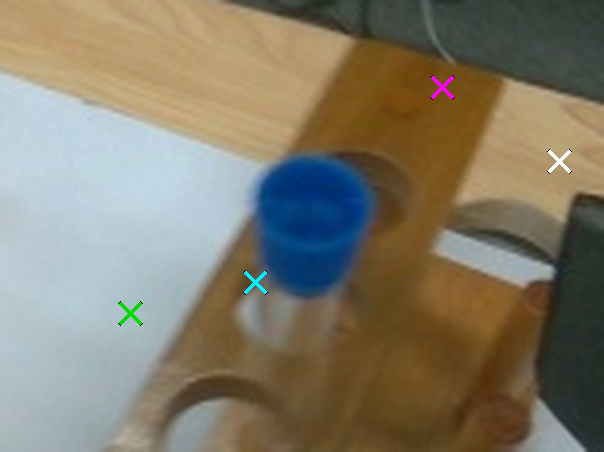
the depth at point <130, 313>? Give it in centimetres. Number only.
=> 25.5
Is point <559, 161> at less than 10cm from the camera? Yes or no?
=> No.
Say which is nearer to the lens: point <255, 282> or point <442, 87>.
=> point <255, 282>
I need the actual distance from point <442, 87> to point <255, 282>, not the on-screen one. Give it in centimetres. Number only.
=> 6.6
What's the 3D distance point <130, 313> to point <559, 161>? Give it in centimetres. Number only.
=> 16.8
